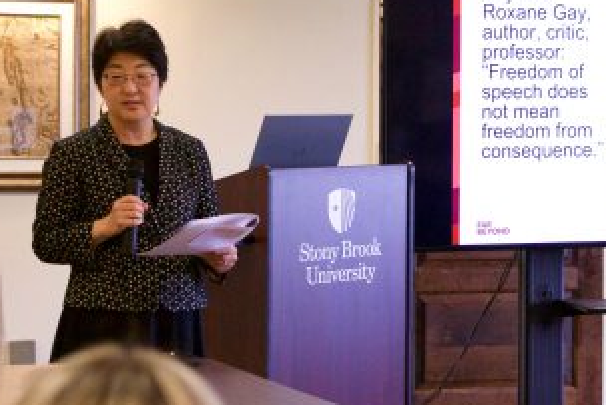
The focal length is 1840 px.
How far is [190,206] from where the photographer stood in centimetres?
471

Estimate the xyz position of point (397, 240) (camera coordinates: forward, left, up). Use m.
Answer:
(5.17, -0.27, -0.11)

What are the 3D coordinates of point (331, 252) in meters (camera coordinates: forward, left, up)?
(5.00, -0.08, -0.14)

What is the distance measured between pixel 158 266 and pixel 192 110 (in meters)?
2.54

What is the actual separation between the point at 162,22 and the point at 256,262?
2251 mm

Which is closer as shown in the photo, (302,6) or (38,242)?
(38,242)

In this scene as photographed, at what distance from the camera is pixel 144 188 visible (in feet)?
15.6

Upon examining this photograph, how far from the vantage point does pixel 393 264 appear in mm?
5161

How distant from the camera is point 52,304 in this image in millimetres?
6968

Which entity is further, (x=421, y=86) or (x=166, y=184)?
(x=421, y=86)

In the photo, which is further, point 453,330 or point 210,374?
point 453,330

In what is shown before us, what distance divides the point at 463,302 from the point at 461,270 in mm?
130

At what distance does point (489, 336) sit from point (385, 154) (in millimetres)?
1814

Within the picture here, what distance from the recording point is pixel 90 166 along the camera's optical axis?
4.70m

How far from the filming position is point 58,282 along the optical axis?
6.98m

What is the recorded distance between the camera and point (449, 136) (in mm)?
5886

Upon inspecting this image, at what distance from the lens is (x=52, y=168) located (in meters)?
4.72

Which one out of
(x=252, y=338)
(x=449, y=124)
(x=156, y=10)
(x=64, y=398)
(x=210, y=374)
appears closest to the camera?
(x=64, y=398)

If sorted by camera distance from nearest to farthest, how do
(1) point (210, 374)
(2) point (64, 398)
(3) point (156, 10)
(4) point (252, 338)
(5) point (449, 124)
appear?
(2) point (64, 398) → (1) point (210, 374) → (4) point (252, 338) → (5) point (449, 124) → (3) point (156, 10)

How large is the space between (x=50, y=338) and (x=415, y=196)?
71.1 inches

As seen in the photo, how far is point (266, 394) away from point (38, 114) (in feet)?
10.3

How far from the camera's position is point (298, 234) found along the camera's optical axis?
4.93 m

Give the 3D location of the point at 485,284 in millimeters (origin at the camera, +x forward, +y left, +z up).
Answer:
(7484, -742, -333)
